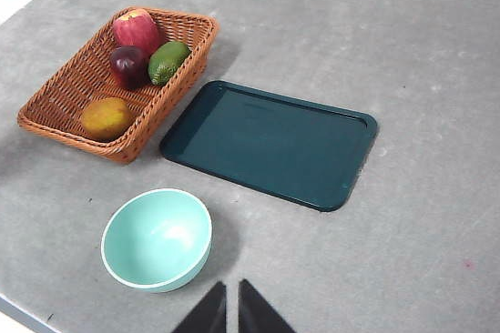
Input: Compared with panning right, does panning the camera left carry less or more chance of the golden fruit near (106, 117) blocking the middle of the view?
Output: More.
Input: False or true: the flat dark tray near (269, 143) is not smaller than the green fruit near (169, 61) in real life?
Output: True.
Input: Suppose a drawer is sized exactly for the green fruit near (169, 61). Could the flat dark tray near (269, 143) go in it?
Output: No.
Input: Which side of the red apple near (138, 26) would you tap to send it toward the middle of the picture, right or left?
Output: Left.
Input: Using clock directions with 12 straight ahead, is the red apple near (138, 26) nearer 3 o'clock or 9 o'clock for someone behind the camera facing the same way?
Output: 9 o'clock.
